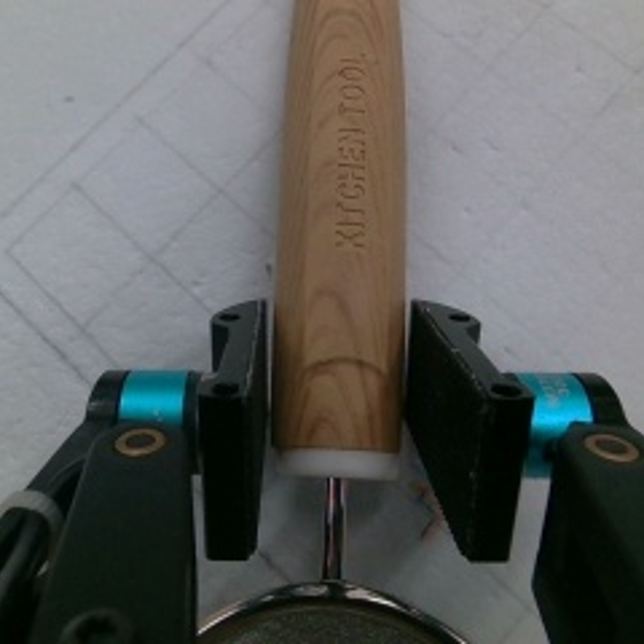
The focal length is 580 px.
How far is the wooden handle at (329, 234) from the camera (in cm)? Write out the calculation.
Physical span ≈ 1.9 cm
Endpoints: (281, 234), (404, 236)
Apparent span = √((404 - 281)² + (236 - 234)²) = 123 px
Distance = focal length · physical span / apparent span = 580 · 1.9 / 123 = 9.0 cm
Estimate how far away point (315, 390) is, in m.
0.082
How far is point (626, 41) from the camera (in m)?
0.124
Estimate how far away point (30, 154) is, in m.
0.124
